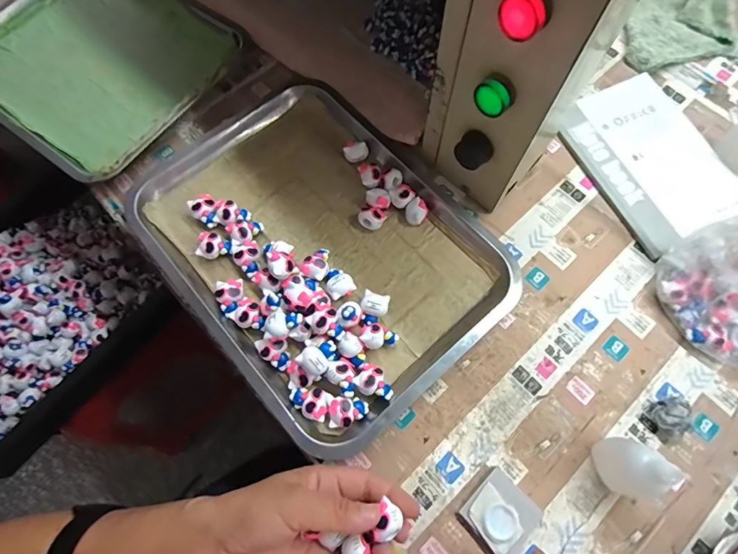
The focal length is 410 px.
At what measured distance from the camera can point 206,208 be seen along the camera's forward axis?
1.373 ft

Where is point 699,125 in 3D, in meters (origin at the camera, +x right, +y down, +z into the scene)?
(0.376, -0.172, 0.466)

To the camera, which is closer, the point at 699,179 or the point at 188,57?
the point at 699,179

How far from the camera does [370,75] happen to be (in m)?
0.482

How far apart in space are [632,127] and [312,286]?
1.299ft

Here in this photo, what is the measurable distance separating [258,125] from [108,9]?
12.03 inches

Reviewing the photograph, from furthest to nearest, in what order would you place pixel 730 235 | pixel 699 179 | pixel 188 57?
pixel 188 57
pixel 699 179
pixel 730 235

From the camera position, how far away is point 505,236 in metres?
0.425

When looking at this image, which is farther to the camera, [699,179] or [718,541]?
[699,179]

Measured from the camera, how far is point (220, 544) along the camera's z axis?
0.878 ft

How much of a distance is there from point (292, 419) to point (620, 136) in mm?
453

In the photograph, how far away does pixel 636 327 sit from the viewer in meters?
0.394

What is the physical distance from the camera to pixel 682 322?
0.383 metres

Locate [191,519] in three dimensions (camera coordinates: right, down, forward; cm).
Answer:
(-12.0, 16.3, 28.0)

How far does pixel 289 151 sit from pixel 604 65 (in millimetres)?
394

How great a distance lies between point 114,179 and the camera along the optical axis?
44.8 cm

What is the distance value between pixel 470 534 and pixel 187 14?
0.678 meters

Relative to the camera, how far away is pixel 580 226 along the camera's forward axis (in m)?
0.428

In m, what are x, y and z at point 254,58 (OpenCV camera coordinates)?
(-0.141, -0.270, 0.511)

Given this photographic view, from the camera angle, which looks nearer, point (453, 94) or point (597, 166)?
point (453, 94)

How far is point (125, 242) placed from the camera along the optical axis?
2.004ft

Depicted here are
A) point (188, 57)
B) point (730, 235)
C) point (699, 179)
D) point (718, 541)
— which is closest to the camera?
point (718, 541)

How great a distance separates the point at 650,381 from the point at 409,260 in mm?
249
